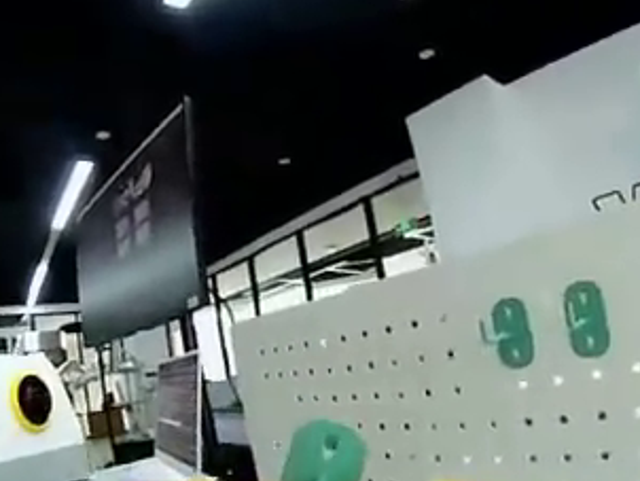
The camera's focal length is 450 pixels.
Question: For the green hook at column 321, row 475 and the surface at column 505, row 217, whose distance to the camera is larger?
Answer: The surface at column 505, row 217.

Question: Could you check which is nearer to the camera, the surface at column 28, row 333 or the surface at column 465, row 229?
Answer: The surface at column 465, row 229.

Question: Find the depth of the surface at column 117, row 128. Say it as you would aloud.
Answer: Two hundred eighty-five centimetres.

Question: Depth reading at the surface at column 624, row 32? Say it as you would aloud.
Answer: Two hundred ten centimetres.

Question: Could you tell me how far apart the green hook at column 321, row 475 and the surface at column 539, row 244 really are? Say it as you would aloud.
Answer: Nineteen centimetres.

Question: Compare the depth of the surface at column 602, row 310 and the surface at column 539, row 244. Which is farther?
Answer: The surface at column 539, row 244.

